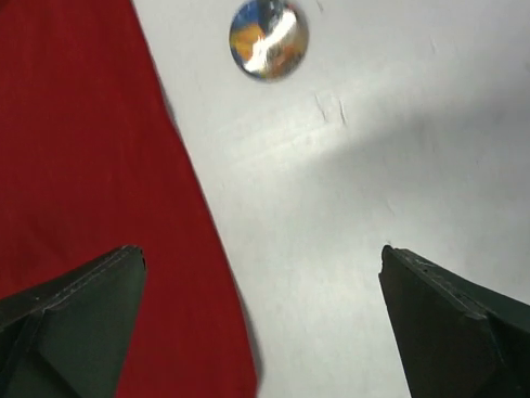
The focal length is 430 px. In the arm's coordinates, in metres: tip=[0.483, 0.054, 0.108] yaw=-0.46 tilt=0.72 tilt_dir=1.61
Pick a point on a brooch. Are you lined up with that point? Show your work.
Brooch: pixel (268, 37)
Spot straight below the gripper: (326, 174)
Gap right in the picture ≈ -0.034 m
Gap up in the picture ≈ 0.073 m
Picture right, in the arm's axes = (cos(yaw), sin(yaw)) = (cos(-0.46), sin(-0.46)) = (0.896, -0.444)
Picture up, in the arm's axes = (-sin(yaw), cos(yaw)) = (0.444, 0.896)
Move = gap right × picture right + gap up × picture up = -0.034 × (0.896, -0.444) + 0.073 × (0.444, 0.896) = (0.002, 0.081) m
Target = tip + move = (0.483, 0.054) + (0.002, 0.081) = (0.485, 0.135) m
Length of the move = √(0.002² + 0.081²) = 0.081 m
Lined up (within 0.02 m)? 0.081 ≥ 0.02, so no
